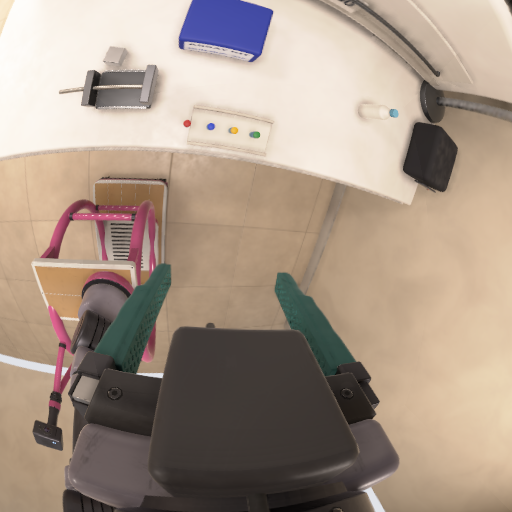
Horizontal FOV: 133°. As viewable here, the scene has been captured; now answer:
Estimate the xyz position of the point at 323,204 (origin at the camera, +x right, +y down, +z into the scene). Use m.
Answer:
(0.602, -0.459, 1.870)

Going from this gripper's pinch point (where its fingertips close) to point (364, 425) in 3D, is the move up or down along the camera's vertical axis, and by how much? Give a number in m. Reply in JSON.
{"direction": "down", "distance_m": 0.029}

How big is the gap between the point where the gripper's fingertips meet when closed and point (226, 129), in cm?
60.7

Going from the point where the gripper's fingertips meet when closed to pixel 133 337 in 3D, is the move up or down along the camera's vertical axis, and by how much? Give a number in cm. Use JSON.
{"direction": "down", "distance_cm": 1.7}

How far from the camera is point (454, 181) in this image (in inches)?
32.55

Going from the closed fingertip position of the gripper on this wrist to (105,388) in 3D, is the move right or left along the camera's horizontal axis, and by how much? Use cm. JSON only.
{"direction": "left", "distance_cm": 1.7}

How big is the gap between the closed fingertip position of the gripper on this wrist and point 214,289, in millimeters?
1879

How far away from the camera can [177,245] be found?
1.65 metres

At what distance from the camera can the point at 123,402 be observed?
41 millimetres

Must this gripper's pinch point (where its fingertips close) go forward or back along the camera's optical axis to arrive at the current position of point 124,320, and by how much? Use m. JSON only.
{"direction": "back", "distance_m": 0.080}

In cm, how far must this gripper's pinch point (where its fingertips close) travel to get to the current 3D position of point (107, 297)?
51.0

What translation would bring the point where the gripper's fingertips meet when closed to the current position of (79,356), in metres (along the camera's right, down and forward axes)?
(-0.353, 0.198, 0.164)

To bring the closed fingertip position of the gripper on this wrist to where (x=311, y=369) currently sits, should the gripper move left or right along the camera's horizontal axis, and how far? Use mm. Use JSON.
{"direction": "right", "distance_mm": 35}

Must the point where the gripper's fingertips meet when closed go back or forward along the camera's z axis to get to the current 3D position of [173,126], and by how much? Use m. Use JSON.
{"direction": "forward", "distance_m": 0.391}

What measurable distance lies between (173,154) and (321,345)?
4.961 ft

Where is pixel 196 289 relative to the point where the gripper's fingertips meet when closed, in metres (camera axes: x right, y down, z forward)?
(-0.512, 0.285, 1.758)

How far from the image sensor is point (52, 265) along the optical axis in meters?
0.47

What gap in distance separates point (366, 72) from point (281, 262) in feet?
5.54

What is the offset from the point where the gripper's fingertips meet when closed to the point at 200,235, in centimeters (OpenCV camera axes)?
(-40.6, -17.6, 150.3)

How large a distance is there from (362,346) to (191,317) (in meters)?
1.59
